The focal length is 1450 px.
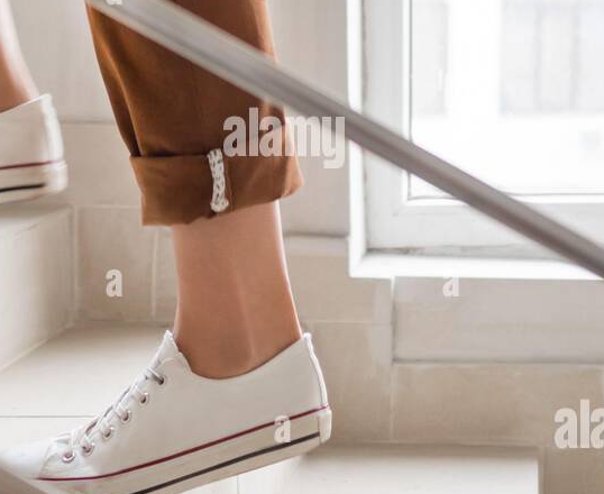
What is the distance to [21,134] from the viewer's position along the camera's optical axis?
1.13 meters

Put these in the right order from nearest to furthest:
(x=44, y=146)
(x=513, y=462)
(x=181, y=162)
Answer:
1. (x=181, y=162)
2. (x=44, y=146)
3. (x=513, y=462)

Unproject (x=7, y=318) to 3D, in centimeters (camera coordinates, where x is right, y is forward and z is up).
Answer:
(-31, 153, -8)

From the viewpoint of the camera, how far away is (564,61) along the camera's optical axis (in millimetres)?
1902

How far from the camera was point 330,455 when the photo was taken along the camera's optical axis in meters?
1.75

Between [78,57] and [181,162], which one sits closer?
[181,162]

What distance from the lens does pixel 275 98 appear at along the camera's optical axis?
1.97ft

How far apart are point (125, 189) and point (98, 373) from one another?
358mm

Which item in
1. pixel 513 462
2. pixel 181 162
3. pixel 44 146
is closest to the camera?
pixel 181 162

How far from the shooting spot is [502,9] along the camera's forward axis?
1.90 meters

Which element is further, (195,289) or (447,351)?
(447,351)

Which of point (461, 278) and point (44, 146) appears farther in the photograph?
point (461, 278)

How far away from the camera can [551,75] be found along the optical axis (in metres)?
1.91

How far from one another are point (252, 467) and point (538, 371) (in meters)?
0.80

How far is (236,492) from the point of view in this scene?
1318 mm

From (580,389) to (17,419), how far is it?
0.75 meters

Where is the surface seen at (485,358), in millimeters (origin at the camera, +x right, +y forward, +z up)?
(222, 1760, -135)

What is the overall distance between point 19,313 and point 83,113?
31 cm

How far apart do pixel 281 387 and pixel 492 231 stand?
911mm

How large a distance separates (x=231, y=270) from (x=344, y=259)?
0.78 metres

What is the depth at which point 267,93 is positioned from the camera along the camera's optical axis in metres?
0.60

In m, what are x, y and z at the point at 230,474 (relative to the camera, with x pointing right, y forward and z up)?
(-0.05, 1.02, -0.16)

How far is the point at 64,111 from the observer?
1.78 metres
